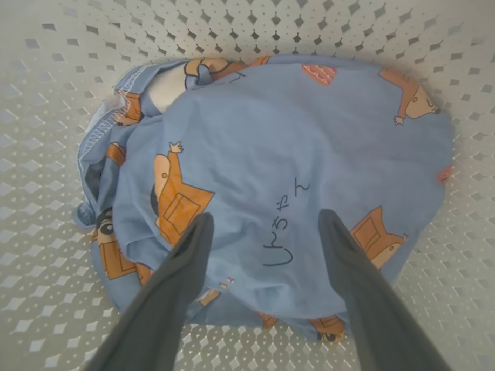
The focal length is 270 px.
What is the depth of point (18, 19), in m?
0.108
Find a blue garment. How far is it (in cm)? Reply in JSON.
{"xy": [287, 141], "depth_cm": 13.6}
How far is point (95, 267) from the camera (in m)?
0.172
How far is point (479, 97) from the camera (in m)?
0.134
